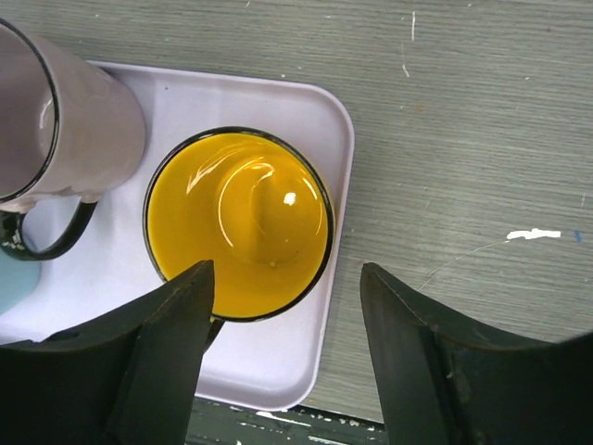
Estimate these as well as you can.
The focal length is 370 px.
Measured from the camera, the farther of the surface at (424, 415) and the surface at (355, 57) is the surface at (355, 57).
The scene depth at the yellow cup seen at (238, 225) is 229 millimeters.
Of the surface at (308, 197) and the surface at (89, 334), the shallower in depth is the surface at (89, 334).
Judging by eye, the surface at (17, 28) is 163 millimeters from the camera.
The distance from the yellow cup seen at (238, 225) to the surface at (355, 57) is 129 millimeters.
From the viewpoint of this photo, the surface at (473, 212) is 231 millimeters away.
Seen from the camera, the surface at (411, 331) lies at a depth of 87 millimeters.
